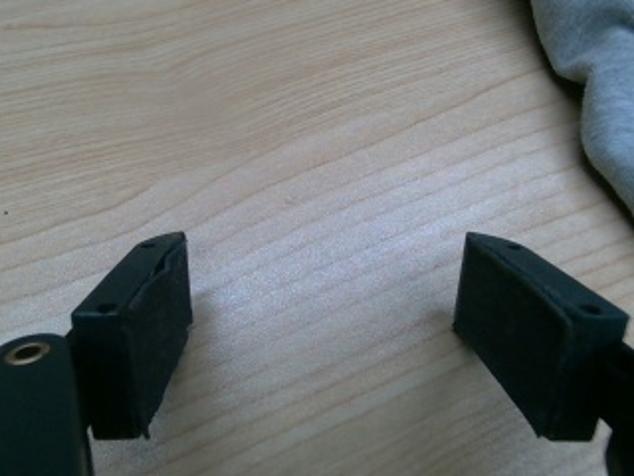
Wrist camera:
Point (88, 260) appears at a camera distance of 11 cm.
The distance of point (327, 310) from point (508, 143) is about 8 cm.
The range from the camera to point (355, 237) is 12 cm.
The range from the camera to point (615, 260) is 12 cm.
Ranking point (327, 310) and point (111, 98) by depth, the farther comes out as point (111, 98).
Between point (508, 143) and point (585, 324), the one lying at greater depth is point (508, 143).
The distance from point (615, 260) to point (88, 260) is 14 cm.
